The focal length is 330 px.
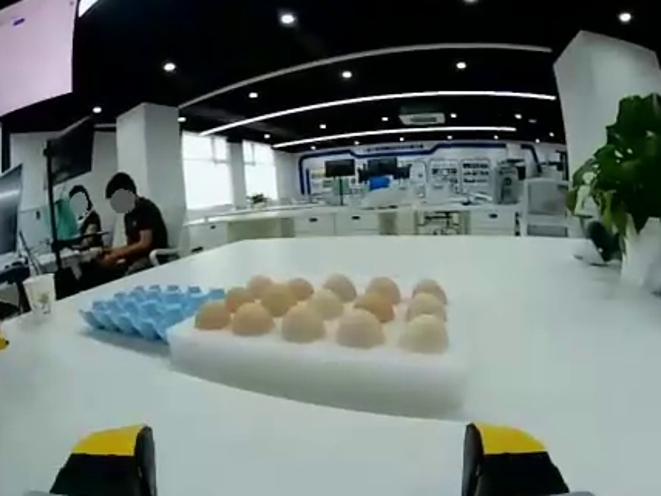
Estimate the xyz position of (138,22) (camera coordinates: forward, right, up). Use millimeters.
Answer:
(2173, -1771, 2253)

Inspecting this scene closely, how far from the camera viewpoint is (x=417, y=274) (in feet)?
1.932

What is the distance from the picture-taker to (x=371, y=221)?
279.7cm

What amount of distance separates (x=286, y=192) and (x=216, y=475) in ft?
20.395

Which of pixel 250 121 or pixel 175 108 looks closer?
pixel 175 108

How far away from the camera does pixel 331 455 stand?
172 mm

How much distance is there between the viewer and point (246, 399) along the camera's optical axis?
23.6cm

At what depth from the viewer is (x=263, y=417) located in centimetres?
21.3

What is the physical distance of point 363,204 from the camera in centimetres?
298.3

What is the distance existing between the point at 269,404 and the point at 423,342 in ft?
0.425

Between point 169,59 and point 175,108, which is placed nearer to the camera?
point 169,59

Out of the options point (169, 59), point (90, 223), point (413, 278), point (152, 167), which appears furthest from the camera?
point (152, 167)

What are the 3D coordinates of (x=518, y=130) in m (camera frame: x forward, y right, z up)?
(5.386, 3.712, 2.382)

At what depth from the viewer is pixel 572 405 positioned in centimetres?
17.5

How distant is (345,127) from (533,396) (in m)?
6.244

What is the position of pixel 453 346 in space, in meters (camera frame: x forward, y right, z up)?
(0.240, 0.100, -0.077)

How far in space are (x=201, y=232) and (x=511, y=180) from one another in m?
3.360

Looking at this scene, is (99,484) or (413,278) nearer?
(99,484)

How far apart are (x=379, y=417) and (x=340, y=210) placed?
106.37 inches

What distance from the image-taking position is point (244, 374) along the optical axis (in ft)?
0.864

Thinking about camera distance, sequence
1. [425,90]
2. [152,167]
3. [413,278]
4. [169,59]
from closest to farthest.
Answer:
[413,278], [169,59], [152,167], [425,90]

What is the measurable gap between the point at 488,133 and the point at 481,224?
13.265 ft

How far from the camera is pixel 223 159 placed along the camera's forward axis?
20.083 feet
